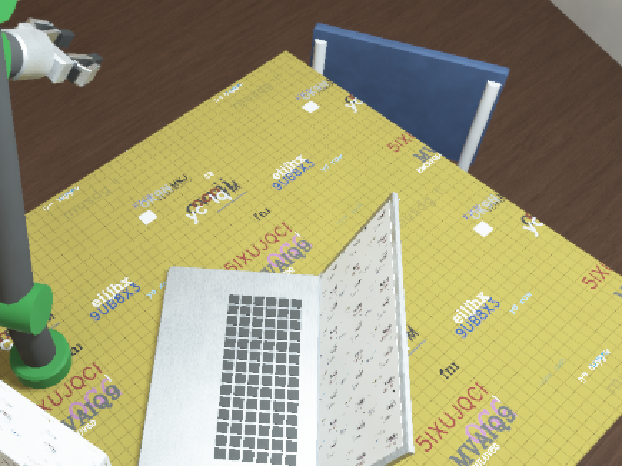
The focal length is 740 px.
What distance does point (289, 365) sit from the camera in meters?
1.07

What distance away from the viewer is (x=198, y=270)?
115.4 cm

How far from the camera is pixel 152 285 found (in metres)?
1.14

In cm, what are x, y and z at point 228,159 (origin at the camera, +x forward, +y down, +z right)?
(132.0, -13.1, -14.9)

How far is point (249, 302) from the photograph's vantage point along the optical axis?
112.6 centimetres

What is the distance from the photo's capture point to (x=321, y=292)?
1139mm

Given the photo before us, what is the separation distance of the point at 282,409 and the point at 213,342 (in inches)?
5.68

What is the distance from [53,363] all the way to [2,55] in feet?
1.56

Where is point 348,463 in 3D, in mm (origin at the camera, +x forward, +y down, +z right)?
(902, 281, 44)

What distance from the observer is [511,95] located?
2.86m

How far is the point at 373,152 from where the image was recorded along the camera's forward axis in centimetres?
135.6

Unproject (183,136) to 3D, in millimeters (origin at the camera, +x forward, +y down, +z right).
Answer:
(1346, -177, -234)

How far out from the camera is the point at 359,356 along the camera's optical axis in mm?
958

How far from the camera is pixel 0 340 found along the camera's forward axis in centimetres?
105.9
